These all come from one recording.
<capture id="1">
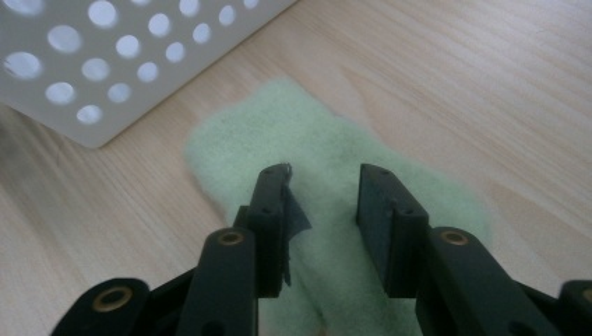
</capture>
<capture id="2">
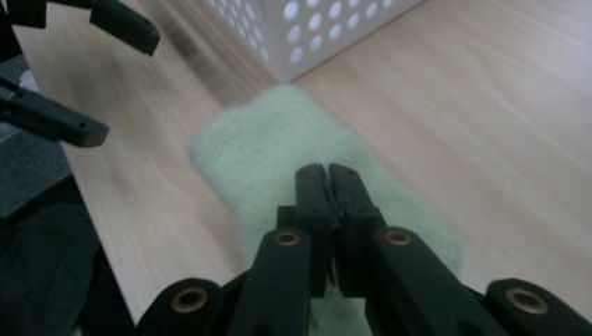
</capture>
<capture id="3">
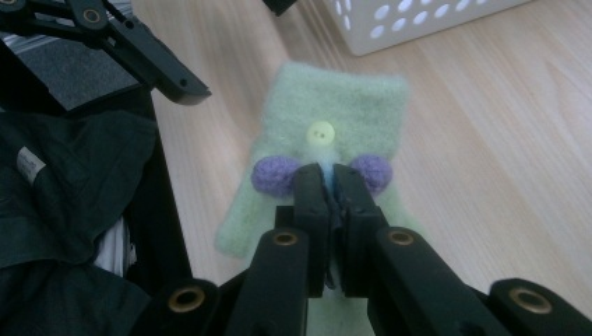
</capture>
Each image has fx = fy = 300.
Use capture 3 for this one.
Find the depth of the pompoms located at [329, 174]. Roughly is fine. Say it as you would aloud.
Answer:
Nine centimetres.
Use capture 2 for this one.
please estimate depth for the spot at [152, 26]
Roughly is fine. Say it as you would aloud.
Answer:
Twenty centimetres.
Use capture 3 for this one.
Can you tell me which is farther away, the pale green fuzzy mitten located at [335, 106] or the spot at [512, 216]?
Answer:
The spot at [512, 216].
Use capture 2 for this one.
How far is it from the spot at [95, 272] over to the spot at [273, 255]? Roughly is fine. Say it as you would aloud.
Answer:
Twenty-four centimetres.
